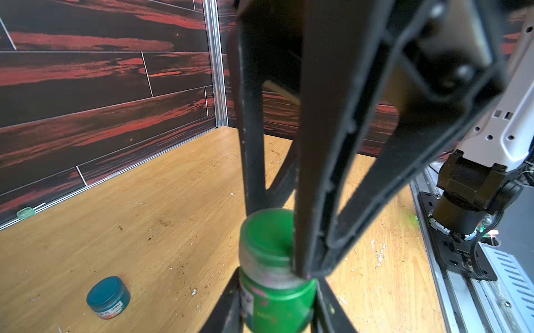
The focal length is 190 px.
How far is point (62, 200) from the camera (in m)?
0.41
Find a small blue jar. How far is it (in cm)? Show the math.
Location: (108, 297)
Edge pixels: (98, 283), (120, 313)
Apparent size = √((120 - 98)² + (313 - 283)²) = 37 px
Real size ≈ 4.4 cm
Distance from the camera = focal length · real size / apparent size = 190 · 4.4 / 37 = 22.6 cm
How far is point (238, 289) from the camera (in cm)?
7.7
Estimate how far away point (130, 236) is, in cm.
32.7
